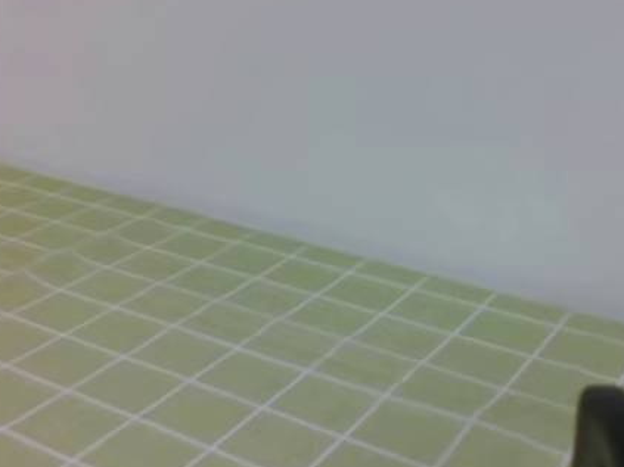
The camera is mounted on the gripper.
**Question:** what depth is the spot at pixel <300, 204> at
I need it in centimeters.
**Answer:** About 64.4 centimeters.

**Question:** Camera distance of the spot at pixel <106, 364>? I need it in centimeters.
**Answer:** About 49.1 centimeters from the camera.

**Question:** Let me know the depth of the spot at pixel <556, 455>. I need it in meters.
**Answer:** Close to 0.407 meters.

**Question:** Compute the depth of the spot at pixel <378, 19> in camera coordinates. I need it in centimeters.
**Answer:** 55.8 centimeters.

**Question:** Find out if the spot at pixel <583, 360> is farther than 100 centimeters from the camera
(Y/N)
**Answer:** N

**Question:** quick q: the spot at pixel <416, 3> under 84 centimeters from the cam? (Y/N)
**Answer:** Y

